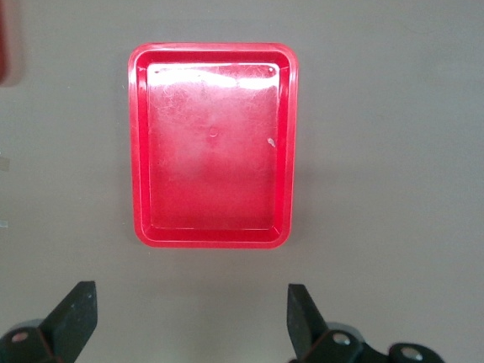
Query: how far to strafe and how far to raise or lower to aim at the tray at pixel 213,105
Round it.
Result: Right: 1 cm, up: 13 cm.
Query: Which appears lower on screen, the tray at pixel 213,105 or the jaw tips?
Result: The jaw tips.
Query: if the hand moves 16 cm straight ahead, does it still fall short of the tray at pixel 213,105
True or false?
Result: True.
